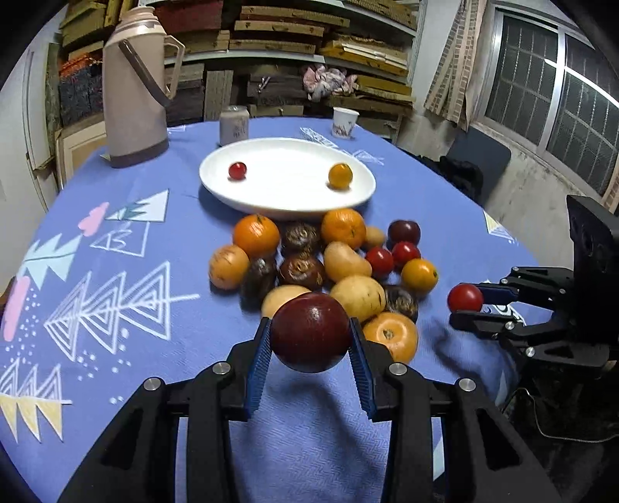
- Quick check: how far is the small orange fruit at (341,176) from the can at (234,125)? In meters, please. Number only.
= 0.266
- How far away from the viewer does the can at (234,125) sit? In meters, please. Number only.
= 0.409
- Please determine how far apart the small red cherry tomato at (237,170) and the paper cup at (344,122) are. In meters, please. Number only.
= 0.406
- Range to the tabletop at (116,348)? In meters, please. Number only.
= 0.136
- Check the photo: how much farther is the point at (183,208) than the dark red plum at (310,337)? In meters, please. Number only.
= 0.180
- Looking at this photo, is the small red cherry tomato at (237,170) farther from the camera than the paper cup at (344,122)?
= no
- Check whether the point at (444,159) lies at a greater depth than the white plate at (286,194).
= yes
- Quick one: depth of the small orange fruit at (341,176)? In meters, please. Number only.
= 0.327
